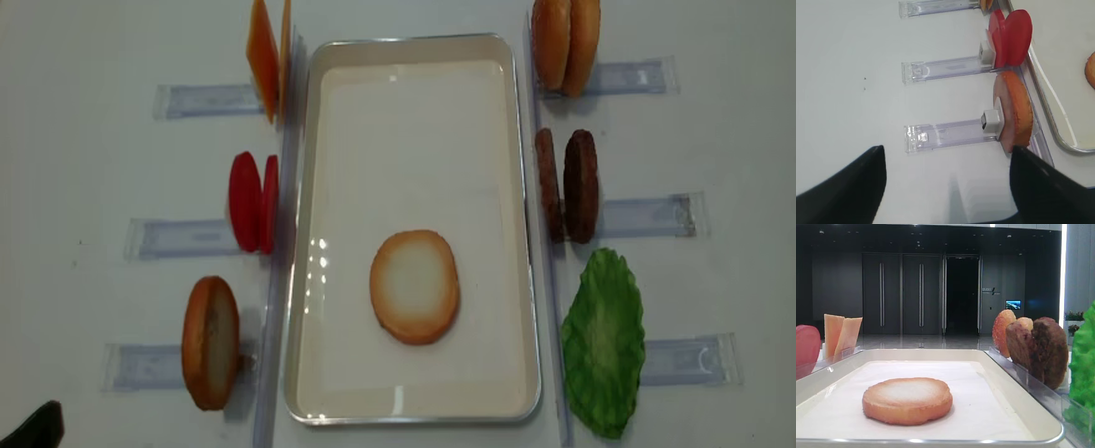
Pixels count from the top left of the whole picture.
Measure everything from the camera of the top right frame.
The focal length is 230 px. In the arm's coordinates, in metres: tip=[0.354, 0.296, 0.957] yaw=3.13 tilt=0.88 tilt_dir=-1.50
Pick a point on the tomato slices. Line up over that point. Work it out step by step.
Tomato slices: at (1011, 38)
Going straight down, the gripper lands at: (960, 196)
Offset right in the image: about 0.081 m
Offset up in the image: about 0.195 m
Image right, in the arm's axes = (cos(yaw), sin(yaw)) = (cos(3.13), sin(3.13)) = (-1.000, 0.012)
Image up, in the arm's axes = (-sin(yaw), cos(yaw)) = (-0.012, -1.000)
Move = offset right * image right + offset up * image up = 0.081 * (-1.000, 0.012) + 0.195 * (-0.012, -1.000) = (-0.083, -0.194) m
Target = tip + move = (0.354, 0.296) + (-0.083, -0.194) = (0.271, 0.102) m
Distance to move = sqrt((-0.083)^2 + (-0.194)^2) = 0.211 m
Lined up before the move (within 0.02 m)? 0.211 >= 0.02, so no
